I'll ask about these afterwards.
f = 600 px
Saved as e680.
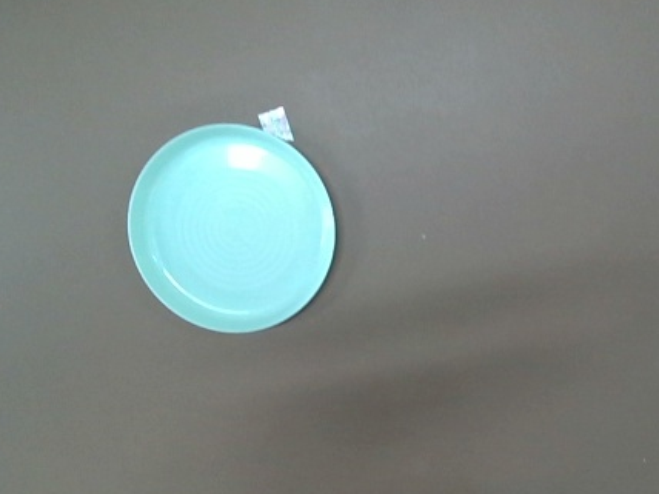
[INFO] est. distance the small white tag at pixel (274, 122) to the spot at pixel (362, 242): 13.2 centimetres
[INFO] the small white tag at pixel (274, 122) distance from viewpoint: 55.1 centimetres
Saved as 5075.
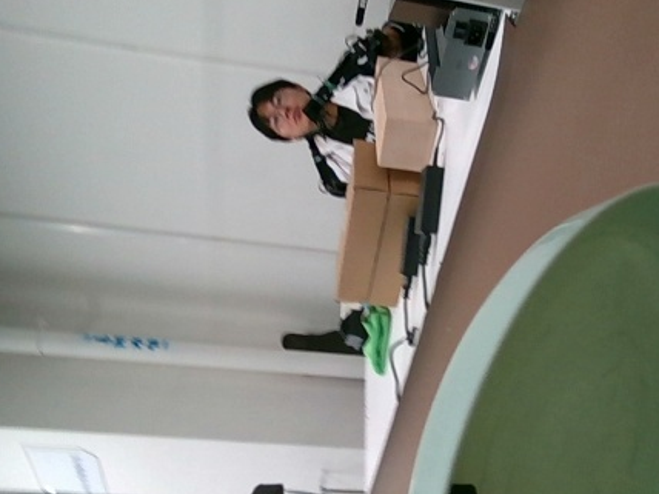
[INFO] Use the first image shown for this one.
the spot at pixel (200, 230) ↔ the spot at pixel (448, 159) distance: 23.4 centimetres
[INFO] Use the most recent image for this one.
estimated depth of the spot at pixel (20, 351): 310.1 centimetres
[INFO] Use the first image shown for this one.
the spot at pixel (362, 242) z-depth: 55.1 centimetres
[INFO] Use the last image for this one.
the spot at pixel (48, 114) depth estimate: 264.0 centimetres
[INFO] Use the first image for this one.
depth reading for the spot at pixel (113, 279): 58.4 centimetres
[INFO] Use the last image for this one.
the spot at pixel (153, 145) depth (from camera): 268.1 centimetres
